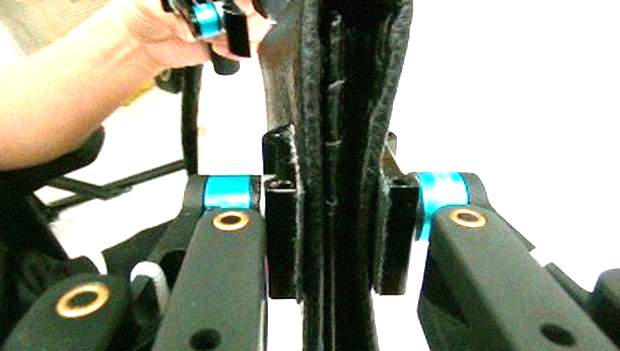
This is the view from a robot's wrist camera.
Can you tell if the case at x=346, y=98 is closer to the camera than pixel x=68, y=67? Yes
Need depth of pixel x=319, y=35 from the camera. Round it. 8 cm
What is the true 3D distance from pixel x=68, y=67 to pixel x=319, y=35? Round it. 37 cm
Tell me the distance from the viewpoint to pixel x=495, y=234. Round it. 7 cm
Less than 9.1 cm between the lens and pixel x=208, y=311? Yes
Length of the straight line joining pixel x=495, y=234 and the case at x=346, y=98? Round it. 4 cm
